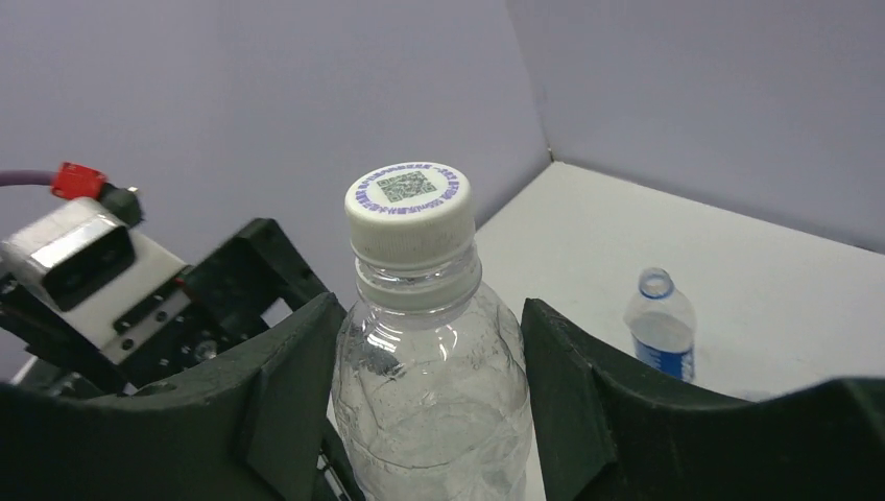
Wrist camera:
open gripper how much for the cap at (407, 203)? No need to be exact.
3cm
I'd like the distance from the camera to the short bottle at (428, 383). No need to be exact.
12cm
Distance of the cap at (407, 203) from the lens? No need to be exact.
11cm
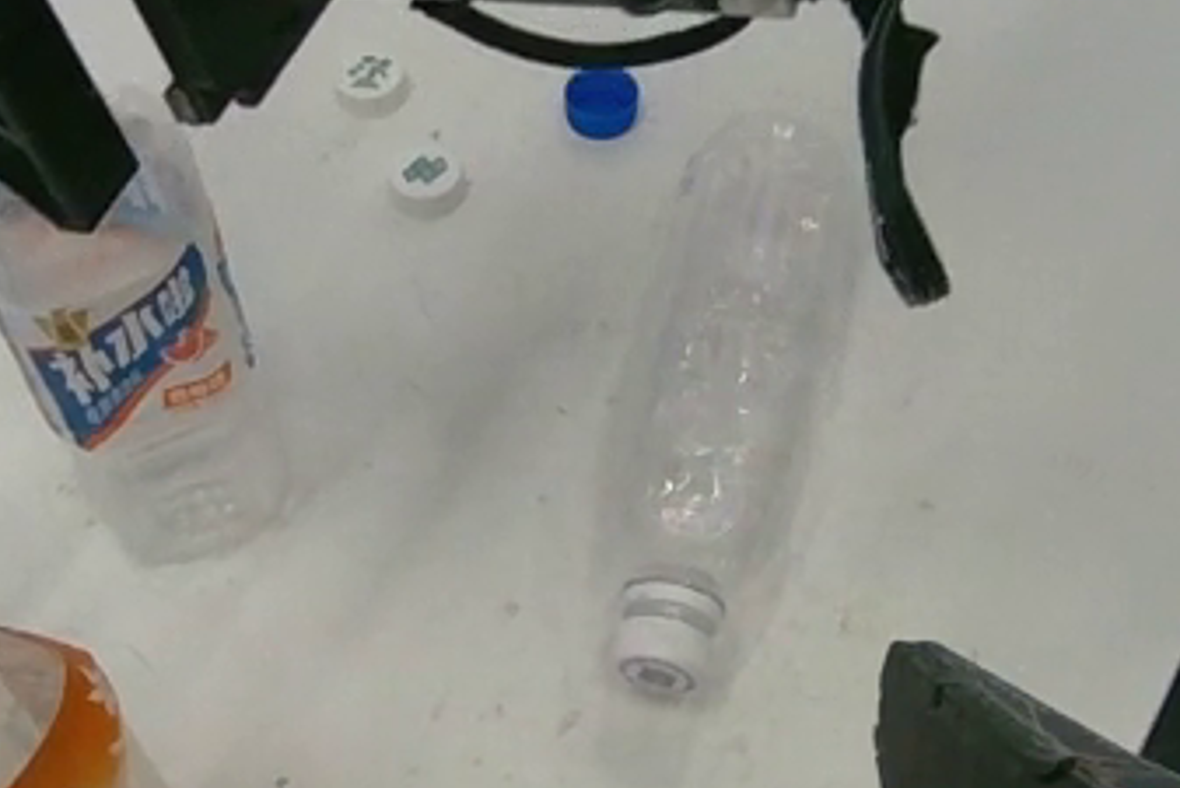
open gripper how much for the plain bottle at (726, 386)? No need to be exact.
7cm
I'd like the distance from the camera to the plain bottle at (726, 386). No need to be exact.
55cm
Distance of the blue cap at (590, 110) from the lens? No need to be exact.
61cm
